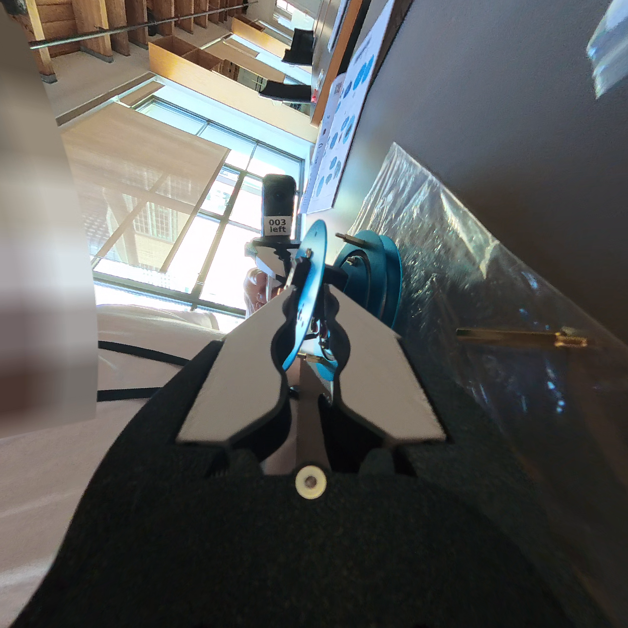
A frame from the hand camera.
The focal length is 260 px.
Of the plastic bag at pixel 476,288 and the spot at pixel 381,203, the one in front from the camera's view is the plastic bag at pixel 476,288.
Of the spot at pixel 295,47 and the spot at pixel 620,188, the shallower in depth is the spot at pixel 620,188.
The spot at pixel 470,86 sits 6.5 inches from the camera.
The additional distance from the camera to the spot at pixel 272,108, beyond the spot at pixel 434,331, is 154.0 inches.
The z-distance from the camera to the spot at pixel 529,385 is 3.7 inches.
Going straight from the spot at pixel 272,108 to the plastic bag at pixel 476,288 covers 200.4 inches.
